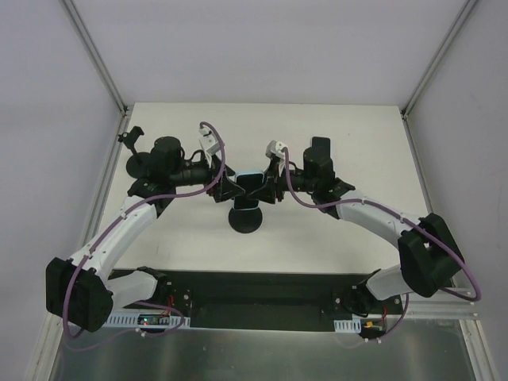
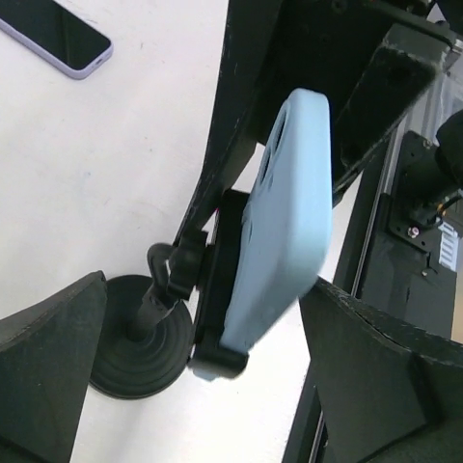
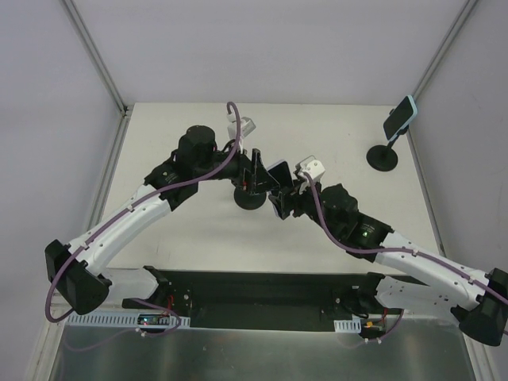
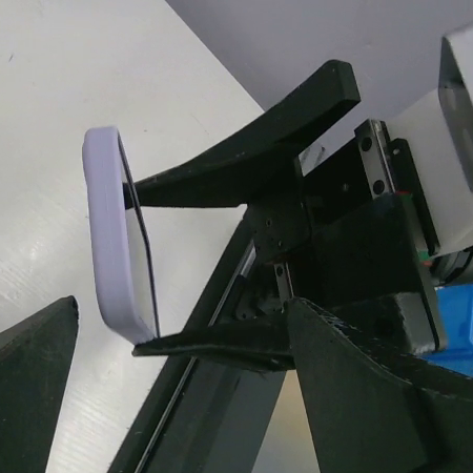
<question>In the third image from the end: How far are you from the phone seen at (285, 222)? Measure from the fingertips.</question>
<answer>About 5.3 centimeters straight-line.</answer>
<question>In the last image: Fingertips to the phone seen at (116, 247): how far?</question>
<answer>Looks like 3.2 centimeters.</answer>
